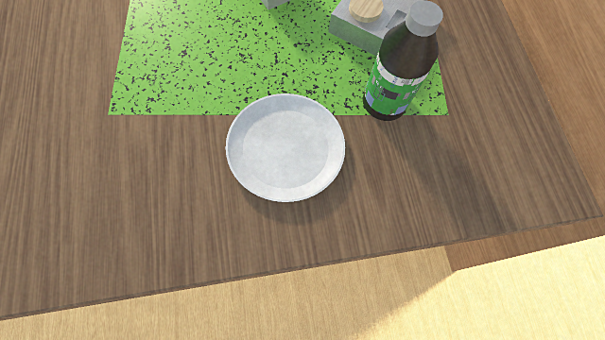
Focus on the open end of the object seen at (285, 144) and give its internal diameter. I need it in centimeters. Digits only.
13.4
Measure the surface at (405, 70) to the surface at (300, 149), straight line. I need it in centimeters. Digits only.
14.7
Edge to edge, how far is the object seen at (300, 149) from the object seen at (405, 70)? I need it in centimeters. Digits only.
4.5
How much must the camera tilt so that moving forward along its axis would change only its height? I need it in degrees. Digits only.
21
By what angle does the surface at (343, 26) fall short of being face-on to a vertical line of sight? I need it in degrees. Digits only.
90
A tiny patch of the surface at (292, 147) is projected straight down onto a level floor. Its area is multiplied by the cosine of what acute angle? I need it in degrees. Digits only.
0
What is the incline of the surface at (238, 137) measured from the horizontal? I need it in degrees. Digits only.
23
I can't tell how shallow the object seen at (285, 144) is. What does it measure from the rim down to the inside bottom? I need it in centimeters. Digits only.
0.9
